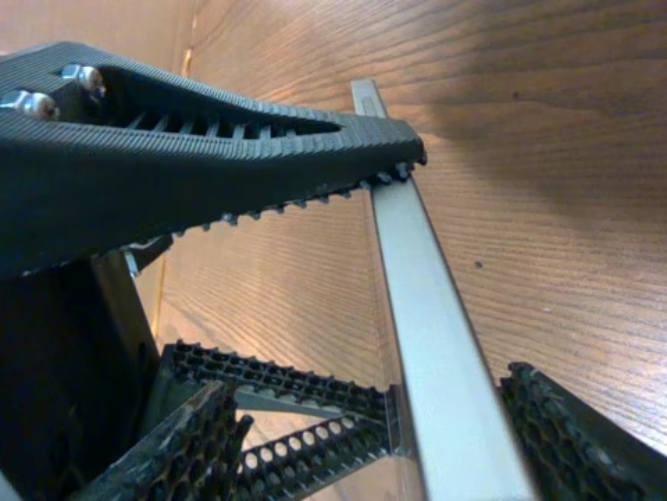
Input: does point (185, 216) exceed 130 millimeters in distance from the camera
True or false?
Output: False.
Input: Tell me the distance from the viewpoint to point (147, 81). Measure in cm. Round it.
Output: Around 9 centimeters.
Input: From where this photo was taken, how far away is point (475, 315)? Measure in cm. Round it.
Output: Around 22 centimeters.
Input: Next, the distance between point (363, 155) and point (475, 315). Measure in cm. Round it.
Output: Around 17 centimeters.
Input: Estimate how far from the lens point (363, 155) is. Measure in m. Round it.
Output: Around 0.07 meters.
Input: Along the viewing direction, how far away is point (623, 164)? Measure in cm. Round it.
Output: Around 17 centimeters.
